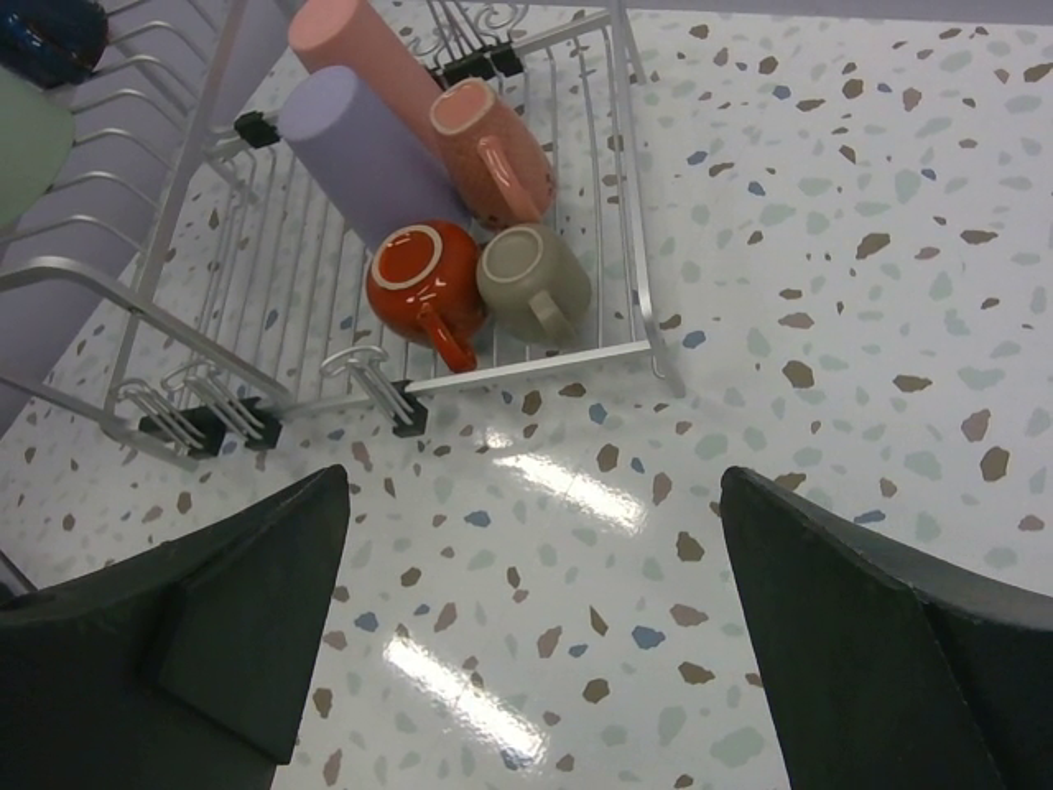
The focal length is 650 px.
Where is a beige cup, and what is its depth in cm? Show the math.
Location: (535, 287)
Opposite edges: (499, 234), (571, 340)
Apparent size = √((571 − 499)² + (340 − 234)²) = 128 px
Real size ≈ 7.9 cm
Depth = focal length × real size ÷ apparent size = 650 × 7.9 ÷ 128 = 40.1 cm
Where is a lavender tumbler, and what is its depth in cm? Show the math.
Location: (379, 173)
Opposite edges: (328, 197), (412, 133)
Apparent size = √((412 − 328)² + (197 − 133)²) = 106 px
Real size ≈ 7.0 cm
Depth = focal length × real size ÷ apparent size = 650 × 7.0 ÷ 106 = 42.9 cm
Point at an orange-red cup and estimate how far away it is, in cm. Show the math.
Location: (422, 288)
Opposite edges: (417, 224), (431, 347)
Apparent size = √((431 − 417)² + (347 − 224)²) = 124 px
Real size ≈ 8.2 cm
Depth = focal length × real size ÷ apparent size = 650 × 8.2 ÷ 124 = 43.0 cm
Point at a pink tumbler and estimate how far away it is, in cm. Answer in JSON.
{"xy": [331, 32], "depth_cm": 42.3}
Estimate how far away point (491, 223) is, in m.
0.464
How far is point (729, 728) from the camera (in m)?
0.339
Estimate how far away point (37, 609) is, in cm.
6.8
